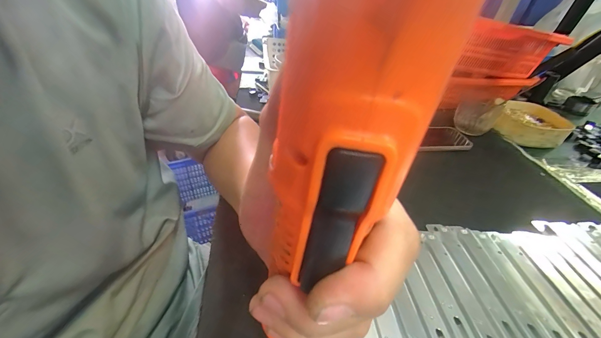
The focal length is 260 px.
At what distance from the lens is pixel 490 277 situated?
0.31m

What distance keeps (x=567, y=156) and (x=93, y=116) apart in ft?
2.73

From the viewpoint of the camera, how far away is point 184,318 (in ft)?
1.03

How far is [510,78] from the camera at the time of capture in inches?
25.18

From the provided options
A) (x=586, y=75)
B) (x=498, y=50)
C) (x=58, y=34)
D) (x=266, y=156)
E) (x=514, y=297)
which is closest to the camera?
(x=266, y=156)

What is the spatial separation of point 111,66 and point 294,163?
7.41 inches

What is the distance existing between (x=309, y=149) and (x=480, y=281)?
34.0 cm

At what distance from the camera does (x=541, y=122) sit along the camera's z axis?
651mm

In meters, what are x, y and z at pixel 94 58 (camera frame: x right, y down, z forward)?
(-0.140, -0.075, 0.179)

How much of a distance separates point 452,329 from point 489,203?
43.6 centimetres

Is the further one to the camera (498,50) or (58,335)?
(498,50)

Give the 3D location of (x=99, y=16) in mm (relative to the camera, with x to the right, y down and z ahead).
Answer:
(-133, -101, 175)

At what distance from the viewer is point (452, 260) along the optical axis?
32.5 cm

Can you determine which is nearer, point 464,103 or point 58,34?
point 58,34

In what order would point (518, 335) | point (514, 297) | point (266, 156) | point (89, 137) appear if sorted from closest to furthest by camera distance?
point (266, 156), point (89, 137), point (518, 335), point (514, 297)

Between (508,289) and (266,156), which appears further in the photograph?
(508,289)

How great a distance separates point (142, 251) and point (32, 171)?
0.13 m

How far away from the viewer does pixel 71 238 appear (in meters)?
0.18

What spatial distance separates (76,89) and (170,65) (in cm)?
7.3

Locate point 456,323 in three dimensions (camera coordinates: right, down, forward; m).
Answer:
(0.158, 0.157, 0.267)

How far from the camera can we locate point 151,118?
24.8 centimetres

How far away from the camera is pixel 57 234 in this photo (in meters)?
0.18

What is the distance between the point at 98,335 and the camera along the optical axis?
0.21 metres
